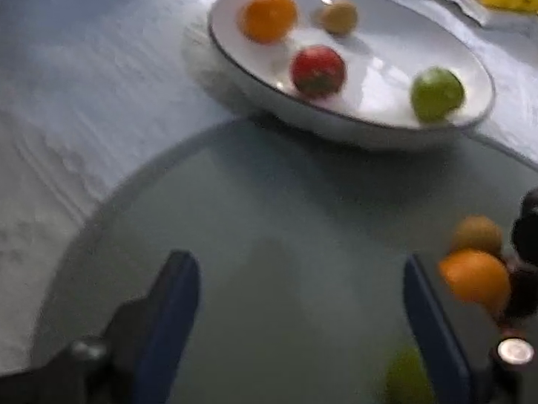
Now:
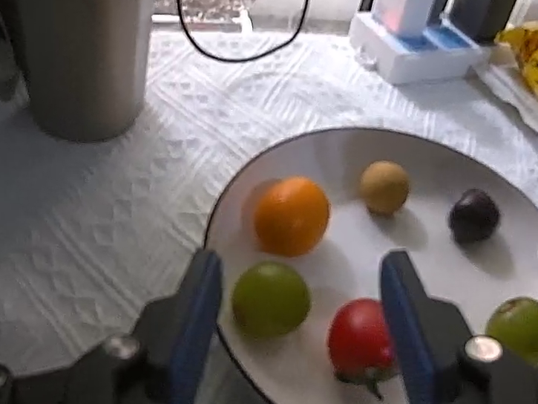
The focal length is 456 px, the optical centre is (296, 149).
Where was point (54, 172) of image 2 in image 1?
[100, 1]
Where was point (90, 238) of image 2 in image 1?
[126, 31]
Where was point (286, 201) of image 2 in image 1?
out of view
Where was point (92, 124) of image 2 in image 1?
out of view
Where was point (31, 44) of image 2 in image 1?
out of view
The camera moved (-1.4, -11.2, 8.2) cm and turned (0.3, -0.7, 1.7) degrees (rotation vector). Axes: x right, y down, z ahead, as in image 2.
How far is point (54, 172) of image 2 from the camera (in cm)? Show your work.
Match in image 1: (100, 1)
Lens distortion: too large to triangulate
Depth by eye ≈ 21.4 cm
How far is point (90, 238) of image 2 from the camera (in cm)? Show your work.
Match in image 1: (126, 31)
Lens distortion: too large to triangulate
Depth by eye ≈ 19.2 cm
